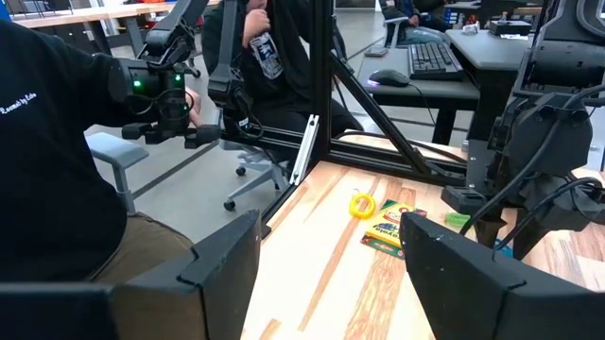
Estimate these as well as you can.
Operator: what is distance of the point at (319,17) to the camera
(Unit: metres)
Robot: 0.533 metres or so.
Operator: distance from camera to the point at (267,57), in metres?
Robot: Its depth is about 1.011 metres.
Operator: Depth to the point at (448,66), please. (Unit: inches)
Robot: The point at (448,66) sits about 37.8 inches away.
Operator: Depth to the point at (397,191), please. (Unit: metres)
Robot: 0.587 metres, roughly.
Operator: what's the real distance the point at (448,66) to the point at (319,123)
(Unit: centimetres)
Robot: approx 57.8 centimetres
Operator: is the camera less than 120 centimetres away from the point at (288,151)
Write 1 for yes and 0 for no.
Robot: 1
